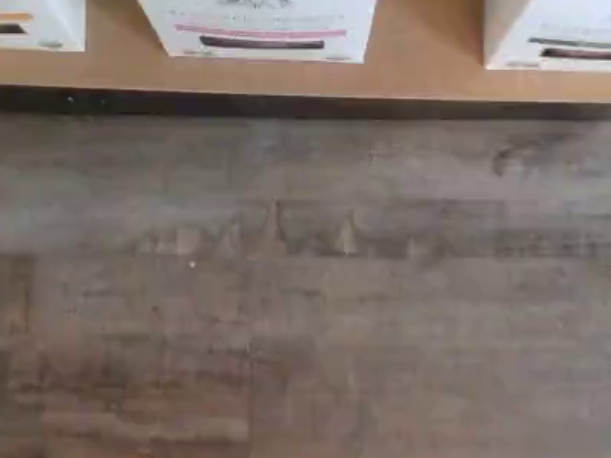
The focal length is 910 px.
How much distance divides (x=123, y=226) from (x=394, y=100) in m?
0.20

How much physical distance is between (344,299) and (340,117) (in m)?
0.13

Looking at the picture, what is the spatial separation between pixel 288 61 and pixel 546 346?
25.7 centimetres

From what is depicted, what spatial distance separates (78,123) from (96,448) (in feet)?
0.73

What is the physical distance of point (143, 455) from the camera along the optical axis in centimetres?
60.9

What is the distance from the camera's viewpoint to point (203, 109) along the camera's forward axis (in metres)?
0.63

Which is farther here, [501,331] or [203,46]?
[501,331]

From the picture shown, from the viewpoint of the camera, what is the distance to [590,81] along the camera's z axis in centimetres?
56.6

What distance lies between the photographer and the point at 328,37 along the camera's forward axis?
0.52 meters

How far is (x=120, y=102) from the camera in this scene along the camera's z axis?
2.000 feet

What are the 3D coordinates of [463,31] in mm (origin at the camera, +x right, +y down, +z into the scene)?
(97, -121, 573)

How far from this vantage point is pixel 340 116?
63.9 centimetres

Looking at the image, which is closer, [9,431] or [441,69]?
[441,69]

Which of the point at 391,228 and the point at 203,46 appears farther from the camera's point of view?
the point at 391,228

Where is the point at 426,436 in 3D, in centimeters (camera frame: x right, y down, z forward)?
(8.2, 14.0, 61.0)

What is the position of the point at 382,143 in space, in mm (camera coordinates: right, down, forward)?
(54, -59, 638)

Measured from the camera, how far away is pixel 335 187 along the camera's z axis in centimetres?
63.3

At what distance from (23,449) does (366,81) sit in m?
0.33

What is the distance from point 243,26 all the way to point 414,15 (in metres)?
0.13

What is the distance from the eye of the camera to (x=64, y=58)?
57.0 cm

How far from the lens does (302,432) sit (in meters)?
0.61
